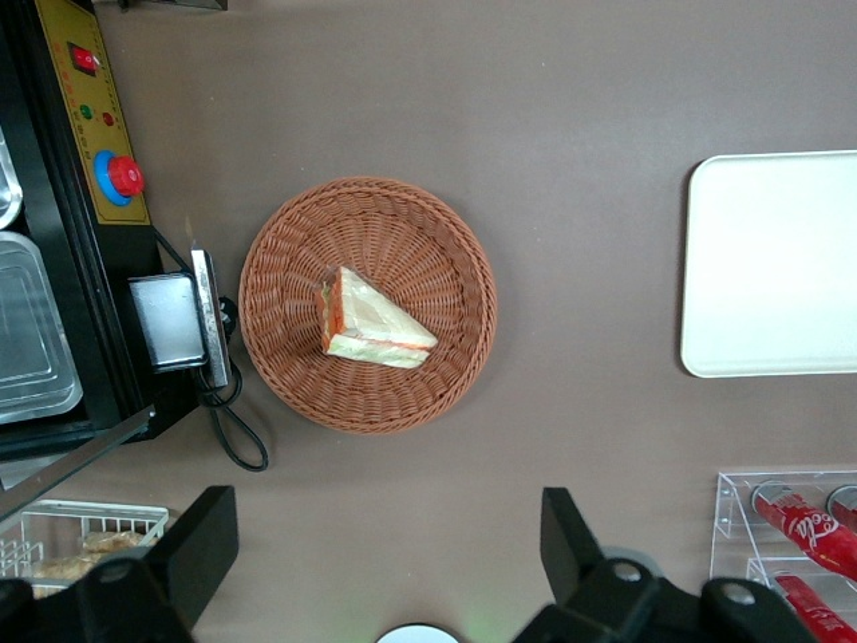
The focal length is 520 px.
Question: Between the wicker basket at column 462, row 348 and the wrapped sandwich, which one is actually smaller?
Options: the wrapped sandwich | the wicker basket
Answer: the wrapped sandwich

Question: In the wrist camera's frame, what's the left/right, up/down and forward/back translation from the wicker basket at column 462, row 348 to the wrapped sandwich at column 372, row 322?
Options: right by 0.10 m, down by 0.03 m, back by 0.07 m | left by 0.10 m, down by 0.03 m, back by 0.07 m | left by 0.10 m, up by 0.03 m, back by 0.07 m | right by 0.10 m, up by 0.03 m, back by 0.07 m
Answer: left by 0.10 m, up by 0.03 m, back by 0.07 m

